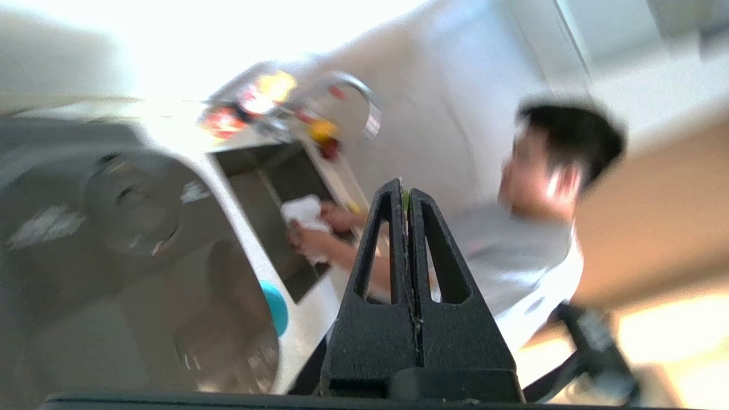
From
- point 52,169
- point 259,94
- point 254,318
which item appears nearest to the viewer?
point 52,169

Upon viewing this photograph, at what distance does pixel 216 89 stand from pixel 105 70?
0.273 metres

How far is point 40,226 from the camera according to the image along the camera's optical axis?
28.7 centimetres

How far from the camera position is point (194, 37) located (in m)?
0.577

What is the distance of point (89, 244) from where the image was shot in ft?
1.025

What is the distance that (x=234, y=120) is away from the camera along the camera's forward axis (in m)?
0.855

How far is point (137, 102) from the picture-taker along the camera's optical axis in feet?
2.142

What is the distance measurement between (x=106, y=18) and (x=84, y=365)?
1.310ft

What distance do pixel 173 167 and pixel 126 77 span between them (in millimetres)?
252

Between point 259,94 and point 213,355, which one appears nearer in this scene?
point 213,355

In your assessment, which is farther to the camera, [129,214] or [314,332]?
[314,332]

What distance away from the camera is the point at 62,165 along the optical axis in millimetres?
323

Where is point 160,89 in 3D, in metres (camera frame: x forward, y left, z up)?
(0.659, 0.367, 0.217)

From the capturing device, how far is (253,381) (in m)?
0.403

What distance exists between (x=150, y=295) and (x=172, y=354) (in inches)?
2.28

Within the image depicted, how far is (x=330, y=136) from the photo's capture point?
52.22 inches

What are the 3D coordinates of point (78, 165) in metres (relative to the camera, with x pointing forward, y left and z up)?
(0.336, 0.264, 0.041)

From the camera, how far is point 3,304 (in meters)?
0.249

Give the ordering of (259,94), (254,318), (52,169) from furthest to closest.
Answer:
(259,94) → (254,318) → (52,169)

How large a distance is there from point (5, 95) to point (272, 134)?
69.9cm

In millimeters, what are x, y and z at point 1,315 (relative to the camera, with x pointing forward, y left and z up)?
(247, 245, -71)

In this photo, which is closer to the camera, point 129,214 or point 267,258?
point 129,214

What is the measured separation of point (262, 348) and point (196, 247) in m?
0.142
